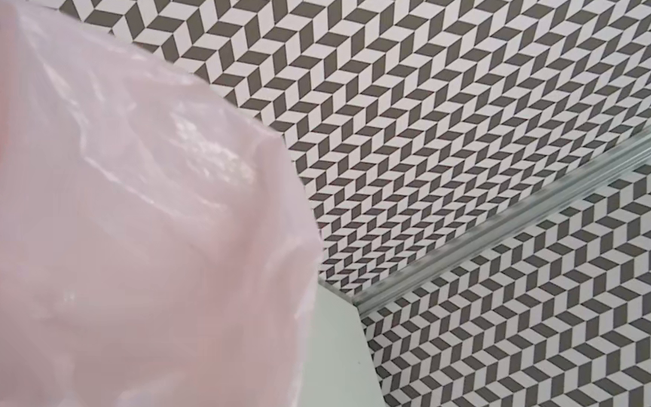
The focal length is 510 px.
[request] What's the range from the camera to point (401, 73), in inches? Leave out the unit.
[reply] 25.9
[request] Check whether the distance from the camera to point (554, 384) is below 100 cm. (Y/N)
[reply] Y
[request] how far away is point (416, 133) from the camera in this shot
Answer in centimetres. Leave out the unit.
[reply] 74.5
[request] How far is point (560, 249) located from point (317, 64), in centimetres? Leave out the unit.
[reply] 53.1
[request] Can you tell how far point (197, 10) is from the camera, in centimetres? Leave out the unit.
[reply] 51.2
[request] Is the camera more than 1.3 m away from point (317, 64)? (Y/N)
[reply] N
